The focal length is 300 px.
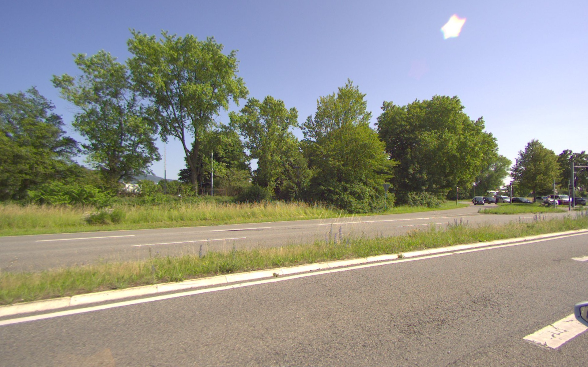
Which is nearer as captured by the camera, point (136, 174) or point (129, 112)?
point (129, 112)

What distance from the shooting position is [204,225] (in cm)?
1570

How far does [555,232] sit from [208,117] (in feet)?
92.9

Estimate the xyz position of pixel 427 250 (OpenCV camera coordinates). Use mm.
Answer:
(3164, 1515, 7296)

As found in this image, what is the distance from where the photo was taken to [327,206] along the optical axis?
2696 centimetres

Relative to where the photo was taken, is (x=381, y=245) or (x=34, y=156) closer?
(x=381, y=245)

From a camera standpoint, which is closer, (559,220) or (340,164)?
(559,220)

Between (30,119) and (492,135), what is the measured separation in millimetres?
62249

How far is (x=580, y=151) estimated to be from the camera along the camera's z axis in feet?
251

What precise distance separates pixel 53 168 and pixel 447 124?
156 feet

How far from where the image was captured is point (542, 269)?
581 cm

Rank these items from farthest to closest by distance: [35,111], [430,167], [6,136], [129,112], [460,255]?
[430,167]
[129,112]
[35,111]
[6,136]
[460,255]

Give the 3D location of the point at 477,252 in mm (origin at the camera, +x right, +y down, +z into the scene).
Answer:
(4411, 1555, 7329)

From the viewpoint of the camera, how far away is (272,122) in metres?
36.0

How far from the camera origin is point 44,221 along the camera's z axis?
1488 centimetres

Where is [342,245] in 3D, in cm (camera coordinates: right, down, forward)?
(105, 130, 688)

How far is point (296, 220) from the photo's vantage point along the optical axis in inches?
745

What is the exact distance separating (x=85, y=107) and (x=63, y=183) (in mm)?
6446

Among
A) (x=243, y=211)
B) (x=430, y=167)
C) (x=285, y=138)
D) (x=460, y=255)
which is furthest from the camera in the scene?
(x=430, y=167)

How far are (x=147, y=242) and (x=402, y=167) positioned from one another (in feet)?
142

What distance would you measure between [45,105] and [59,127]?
193 centimetres

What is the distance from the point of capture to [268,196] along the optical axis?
34587 mm

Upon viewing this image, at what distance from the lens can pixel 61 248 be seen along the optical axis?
854 cm
